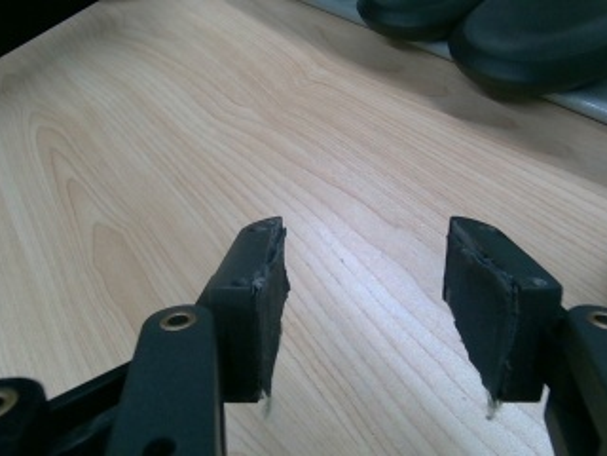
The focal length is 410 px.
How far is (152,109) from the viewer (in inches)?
13.20

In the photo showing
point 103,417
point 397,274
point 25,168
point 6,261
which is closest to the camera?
point 103,417

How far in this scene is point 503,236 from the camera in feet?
0.287

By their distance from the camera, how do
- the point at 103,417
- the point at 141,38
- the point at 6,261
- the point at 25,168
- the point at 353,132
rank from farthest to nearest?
1. the point at 141,38
2. the point at 25,168
3. the point at 6,261
4. the point at 353,132
5. the point at 103,417

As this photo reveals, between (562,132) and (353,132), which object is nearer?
(562,132)

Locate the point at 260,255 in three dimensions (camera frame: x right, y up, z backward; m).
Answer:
(-0.009, -0.006, -0.085)

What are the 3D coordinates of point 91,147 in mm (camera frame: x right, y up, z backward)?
(-162, 62, -327)

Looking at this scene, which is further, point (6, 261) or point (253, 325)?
point (6, 261)

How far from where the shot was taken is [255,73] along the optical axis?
326 mm

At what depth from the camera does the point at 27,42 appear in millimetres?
469

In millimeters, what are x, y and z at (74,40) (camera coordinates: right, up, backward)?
(-236, 194, -442)

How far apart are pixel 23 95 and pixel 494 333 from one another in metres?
0.464

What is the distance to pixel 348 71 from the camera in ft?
0.973

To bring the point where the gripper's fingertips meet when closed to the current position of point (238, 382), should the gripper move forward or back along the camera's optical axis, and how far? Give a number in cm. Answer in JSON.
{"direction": "back", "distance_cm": 3.6}

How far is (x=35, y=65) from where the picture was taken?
1.422ft

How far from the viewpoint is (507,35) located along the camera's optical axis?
0.216 meters

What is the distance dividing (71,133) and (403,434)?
1.092 ft

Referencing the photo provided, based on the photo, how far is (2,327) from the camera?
0.826ft

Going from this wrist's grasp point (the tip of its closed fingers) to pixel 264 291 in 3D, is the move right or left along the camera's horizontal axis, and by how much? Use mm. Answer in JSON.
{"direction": "left", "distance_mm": 24}

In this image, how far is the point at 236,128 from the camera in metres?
0.294

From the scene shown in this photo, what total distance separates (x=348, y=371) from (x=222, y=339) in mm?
120

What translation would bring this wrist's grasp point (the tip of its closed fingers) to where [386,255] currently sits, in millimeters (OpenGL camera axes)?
(25, -8, -96)

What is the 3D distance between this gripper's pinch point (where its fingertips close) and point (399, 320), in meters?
0.088

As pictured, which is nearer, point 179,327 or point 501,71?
point 179,327

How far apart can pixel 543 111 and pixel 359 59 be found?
0.438ft

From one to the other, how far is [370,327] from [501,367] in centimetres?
11.7

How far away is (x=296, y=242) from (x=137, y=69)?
255 mm
